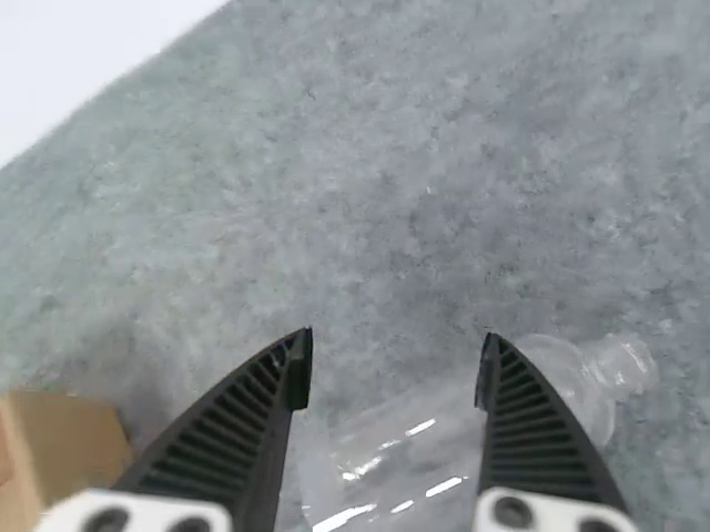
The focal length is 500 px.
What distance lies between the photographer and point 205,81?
0.323 meters

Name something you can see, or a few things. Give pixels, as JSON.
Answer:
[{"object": "clear plastic bottle", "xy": [422, 454]}]

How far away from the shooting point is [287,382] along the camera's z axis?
11.7 cm

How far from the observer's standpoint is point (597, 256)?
19.3 cm

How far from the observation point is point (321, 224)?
0.260 meters

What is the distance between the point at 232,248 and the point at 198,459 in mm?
200

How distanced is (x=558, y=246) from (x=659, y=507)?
0.095 m

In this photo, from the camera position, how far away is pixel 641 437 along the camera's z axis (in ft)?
0.559

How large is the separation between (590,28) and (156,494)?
0.252m

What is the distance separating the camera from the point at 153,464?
0.084 m

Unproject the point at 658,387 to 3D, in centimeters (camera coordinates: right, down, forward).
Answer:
(10.2, 4.2, 17.4)

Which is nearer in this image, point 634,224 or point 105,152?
point 634,224

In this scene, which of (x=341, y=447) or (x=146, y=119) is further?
(x=146, y=119)

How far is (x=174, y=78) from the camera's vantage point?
33.2 cm

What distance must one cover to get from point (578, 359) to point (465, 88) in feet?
0.475

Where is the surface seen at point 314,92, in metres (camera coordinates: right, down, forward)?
(-0.029, -0.102, 0.294)

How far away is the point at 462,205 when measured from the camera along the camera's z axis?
230 mm

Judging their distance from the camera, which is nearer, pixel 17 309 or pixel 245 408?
pixel 245 408
